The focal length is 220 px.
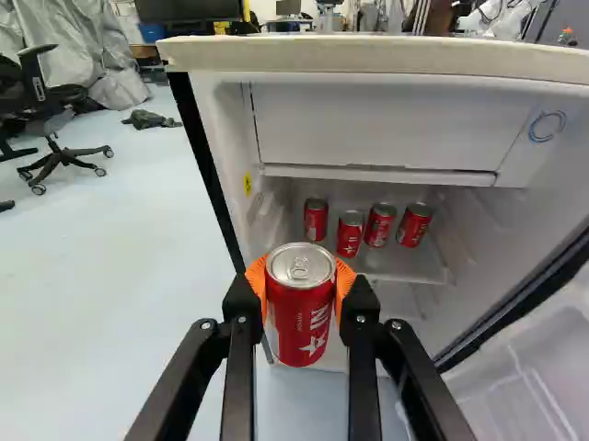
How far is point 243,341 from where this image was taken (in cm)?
11.3

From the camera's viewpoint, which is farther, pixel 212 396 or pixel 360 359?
pixel 212 396

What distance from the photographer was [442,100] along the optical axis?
0.245 m

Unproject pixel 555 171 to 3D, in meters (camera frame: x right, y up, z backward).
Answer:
(0.315, 0.073, -0.264)

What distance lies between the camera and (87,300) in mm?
879

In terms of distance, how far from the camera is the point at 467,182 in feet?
1.033

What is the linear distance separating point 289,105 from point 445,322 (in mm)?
536

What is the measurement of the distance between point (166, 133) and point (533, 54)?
114.74 inches

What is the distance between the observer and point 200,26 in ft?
10.220

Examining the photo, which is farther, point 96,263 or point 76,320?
point 96,263

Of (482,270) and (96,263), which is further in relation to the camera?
(96,263)

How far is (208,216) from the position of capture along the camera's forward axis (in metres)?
1.289

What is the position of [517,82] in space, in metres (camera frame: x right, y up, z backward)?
(0.166, 0.115, -0.163)

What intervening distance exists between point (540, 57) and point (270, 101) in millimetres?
242

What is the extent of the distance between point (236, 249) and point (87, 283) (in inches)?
41.44

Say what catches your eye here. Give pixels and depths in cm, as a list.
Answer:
- open white fridge (386, 58): 16.4 cm

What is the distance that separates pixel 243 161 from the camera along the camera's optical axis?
0.286 m

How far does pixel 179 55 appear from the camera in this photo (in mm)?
177
